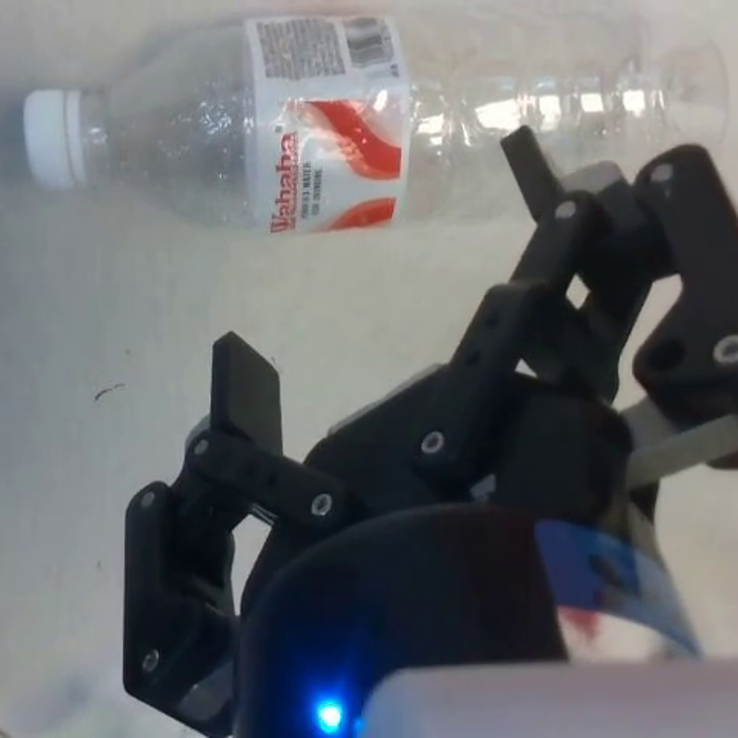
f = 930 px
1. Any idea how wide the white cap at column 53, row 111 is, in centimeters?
A gripper closing on the white cap at column 53, row 111 needs an opening of about 1.8 cm.
